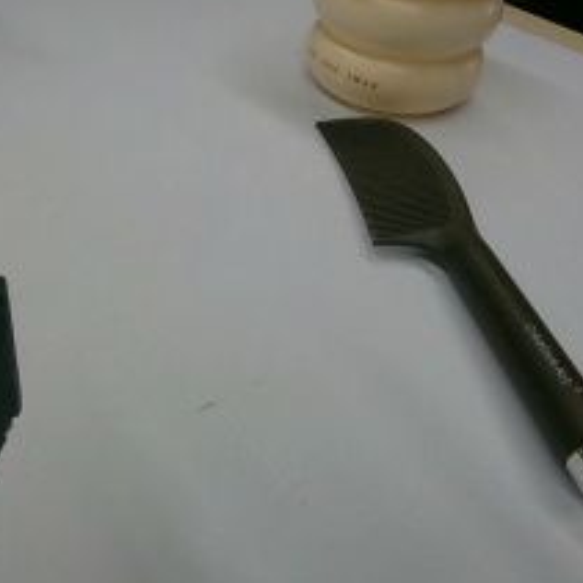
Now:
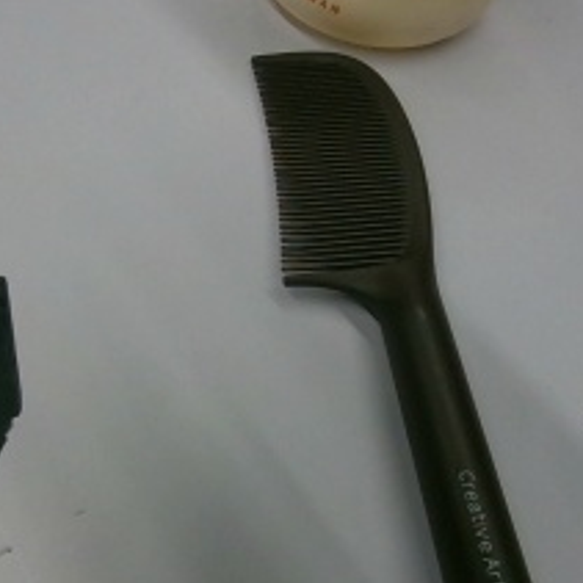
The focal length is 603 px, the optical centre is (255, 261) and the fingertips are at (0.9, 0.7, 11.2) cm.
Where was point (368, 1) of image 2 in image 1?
[396, 79]
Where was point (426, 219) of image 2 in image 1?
[464, 202]
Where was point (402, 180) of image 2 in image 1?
[441, 182]
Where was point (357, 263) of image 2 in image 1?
[422, 226]
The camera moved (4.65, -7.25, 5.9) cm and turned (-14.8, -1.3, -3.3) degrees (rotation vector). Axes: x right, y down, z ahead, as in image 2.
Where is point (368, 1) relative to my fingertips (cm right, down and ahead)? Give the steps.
In image 1: (396, 79)
Lens distortion: small
With the camera's turn undone = (396, 79) rotated by (14.8, 1.3, 3.3) degrees = (445, -101)
Disparity in y = -101 − 1 = -102 px
Pixels from centre = -101 − 261 = -362 px
Depth = (focal length × move down − pixels from centre × move ahead) / disparity = (603 × (-7.25) − (-362) × 5.9) / (-102) = (-4371.75 − (-2135.8)) / (-102) = -2235.95 / (-102) = 21.9 cm
Right of the camera = (x − centre x) × depth / focal length = (368 − 255) × 21.9 / 603 = 4.1 cm
Down from the camera = (y − centre y) × depth / focal length = (1 − 261) × 21.9 / 603 = -9.4 cm
From the fingertips = (right, down, depth) − fingertips = (4.1, -9.4, 21.9) − (0.9, 0.7, 11.2) = (3.2, -10.1, 10.7) cm
Between the fingers? no
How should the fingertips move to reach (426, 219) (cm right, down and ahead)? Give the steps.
In image 1: (464, 202)
Lens distortion: small
With the camera's turn undone = (464, 202) rotated by (14.8, 1.3, 3.3) degrees = (500, 50)
Disparity in y = 50 − 219 = -169 px
Pixels from centre = 50 − 261 = -211 px
Depth = (focal length × move down − pixels from centre × move ahead) / disparity = (603 × (-7.25) − (-211) × 5.9) / (-169) = (-4371.75 − (-1244.9)) / (-169) = -3126.85 / (-169) = 18.5 cm
Right of the camera = (x − centre x) × depth / focal length = (426 − 255) × 18.5 / 603 = 5.2 cm
Down from the camera = (y − centre y) × depth / focal length = (219 − 261) × 18.5 / 603 = -1.3 cm
From the fingertips = (right, down, depth) − fingertips = (5.2, -1.3, 18.5) − (0.9, 0.7, 11.2) = (4.3, -2.0, 7.3) cm
Between the fingers? no
